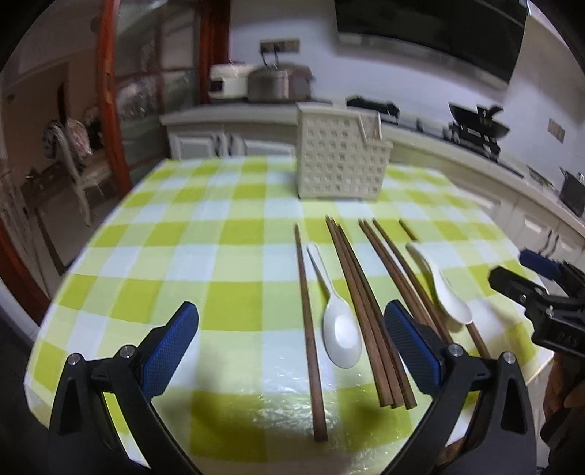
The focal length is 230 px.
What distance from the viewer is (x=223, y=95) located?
942 millimetres

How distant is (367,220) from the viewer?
32.9cm

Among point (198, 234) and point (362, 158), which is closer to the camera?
point (198, 234)

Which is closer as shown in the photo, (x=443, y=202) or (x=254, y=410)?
(x=254, y=410)

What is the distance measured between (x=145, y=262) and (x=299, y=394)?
0.757ft

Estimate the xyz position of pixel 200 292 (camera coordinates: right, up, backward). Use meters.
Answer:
(-0.093, -0.053, -0.214)

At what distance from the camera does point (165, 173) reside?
46.3 cm

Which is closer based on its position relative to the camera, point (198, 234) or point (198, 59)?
point (198, 234)

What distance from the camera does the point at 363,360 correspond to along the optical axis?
0.544ft

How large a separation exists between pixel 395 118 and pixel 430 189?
43.6 centimetres

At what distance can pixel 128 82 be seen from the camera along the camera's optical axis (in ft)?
2.23

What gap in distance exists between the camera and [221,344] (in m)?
0.17

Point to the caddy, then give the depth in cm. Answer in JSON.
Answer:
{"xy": [340, 161], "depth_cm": 32.6}

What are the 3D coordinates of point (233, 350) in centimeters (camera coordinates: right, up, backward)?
(-4.9, -9.3, -17.0)

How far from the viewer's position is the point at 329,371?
0.523 ft

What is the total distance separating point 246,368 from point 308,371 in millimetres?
50

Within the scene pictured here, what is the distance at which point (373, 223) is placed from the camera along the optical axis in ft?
1.06

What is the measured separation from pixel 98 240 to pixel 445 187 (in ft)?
2.50
